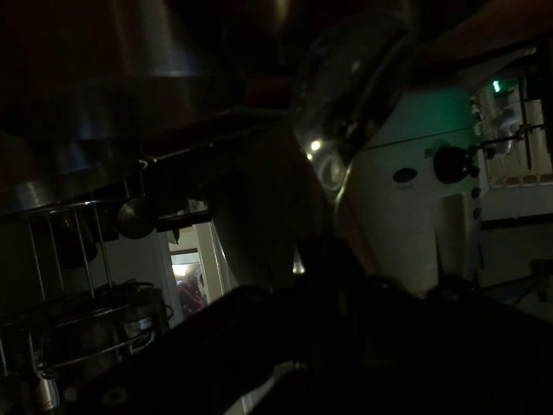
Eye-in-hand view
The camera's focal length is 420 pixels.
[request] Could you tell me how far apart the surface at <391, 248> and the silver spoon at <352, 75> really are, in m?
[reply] Around 0.184 m.
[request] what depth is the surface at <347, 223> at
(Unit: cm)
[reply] 27.6 cm or so.
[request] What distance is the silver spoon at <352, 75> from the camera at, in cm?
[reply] 11.6 cm, roughly.
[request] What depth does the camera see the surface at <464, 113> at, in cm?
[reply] Estimated at 29.2 cm.
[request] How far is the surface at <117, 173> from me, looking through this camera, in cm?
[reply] Somewhere near 21.3 cm.
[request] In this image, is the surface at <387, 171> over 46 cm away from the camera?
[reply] No.
